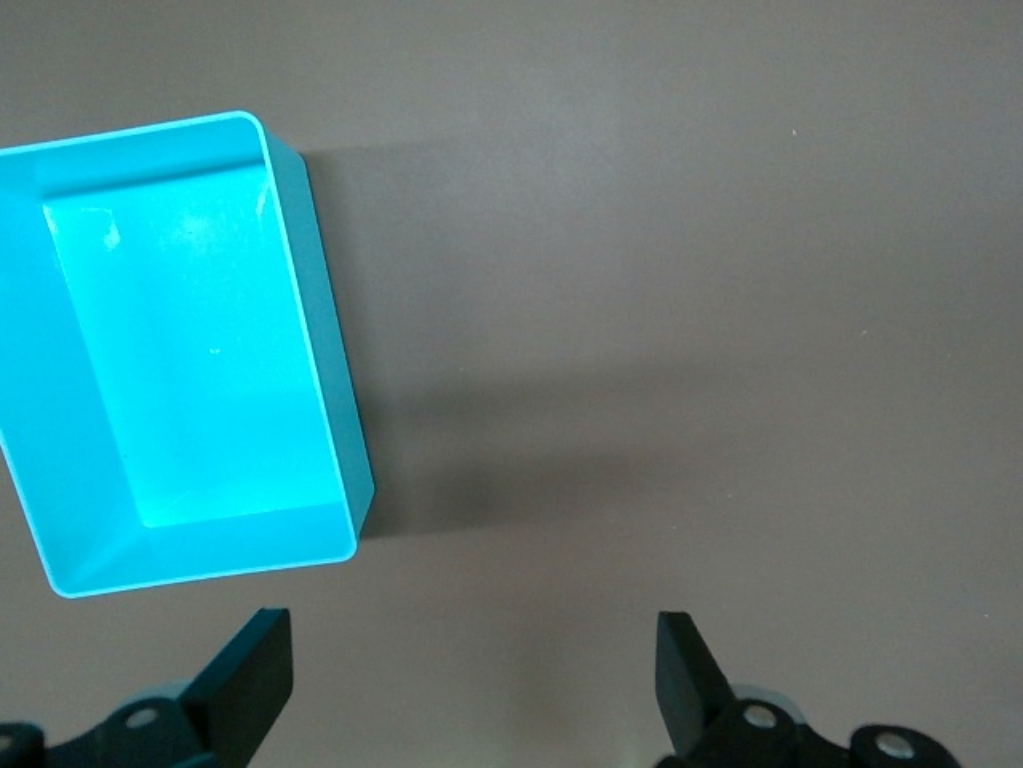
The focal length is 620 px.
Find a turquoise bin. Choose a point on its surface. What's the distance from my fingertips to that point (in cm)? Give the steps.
Where the fingertips would meet: pixel (477, 625), depth ≈ 16.4 cm
Turquoise bin: pixel (183, 444), depth ≈ 54.8 cm
Ahead = object depth − fingertip depth = 54.8 − 16.4 = 38.4 cm
Right of the fingertips ≈ -28.7 cm
Down from the fingertips ≈ -1.5 cm
Distance = √(ahead² + right² + down²) = √(38.4² + (-28.7)² + (-1.5)²) = 48.0 cm
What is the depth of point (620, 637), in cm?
59.3
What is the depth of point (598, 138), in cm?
48.9
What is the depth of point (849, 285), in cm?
51.4
